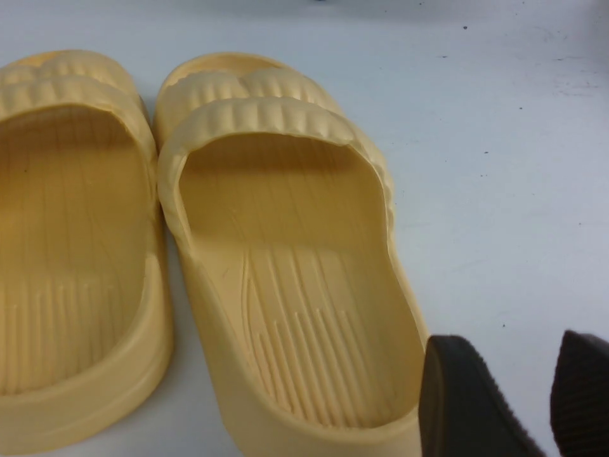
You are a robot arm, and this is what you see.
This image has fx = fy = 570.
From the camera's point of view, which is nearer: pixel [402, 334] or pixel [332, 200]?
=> pixel [402, 334]
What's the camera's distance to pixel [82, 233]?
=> around 26.3 cm
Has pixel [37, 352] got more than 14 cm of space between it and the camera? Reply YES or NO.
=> YES
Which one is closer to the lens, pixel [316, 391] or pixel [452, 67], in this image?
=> pixel [316, 391]
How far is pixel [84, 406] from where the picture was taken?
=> around 19.5 cm
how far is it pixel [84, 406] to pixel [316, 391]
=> around 8.1 cm
